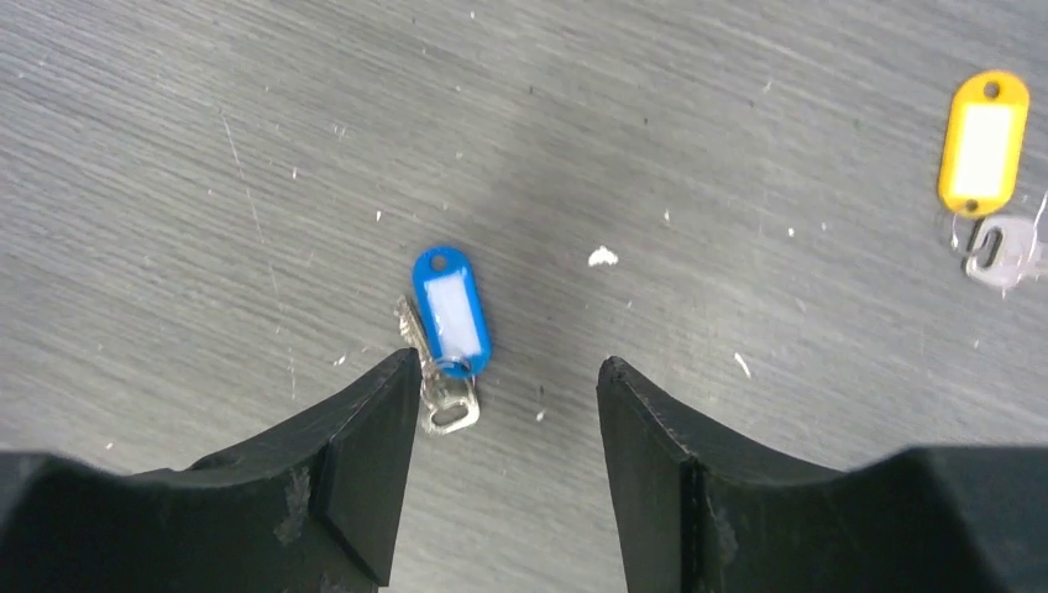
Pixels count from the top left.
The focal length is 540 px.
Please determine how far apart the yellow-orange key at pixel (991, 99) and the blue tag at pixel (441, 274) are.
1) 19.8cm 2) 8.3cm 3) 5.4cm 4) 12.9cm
1
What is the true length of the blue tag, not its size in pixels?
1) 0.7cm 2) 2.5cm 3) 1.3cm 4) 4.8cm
4
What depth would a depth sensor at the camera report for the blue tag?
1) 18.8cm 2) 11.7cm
1
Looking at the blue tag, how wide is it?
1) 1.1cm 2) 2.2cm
2
